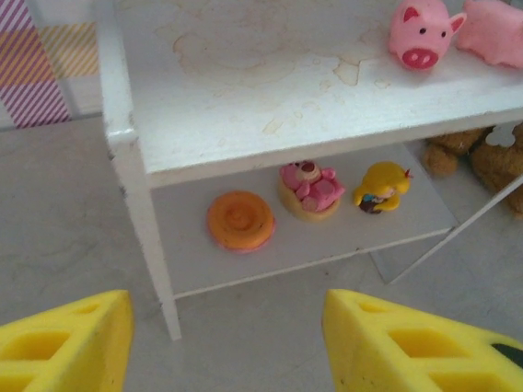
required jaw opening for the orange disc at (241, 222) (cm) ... 5.6
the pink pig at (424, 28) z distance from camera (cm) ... 18.9
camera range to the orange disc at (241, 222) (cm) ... 31.7
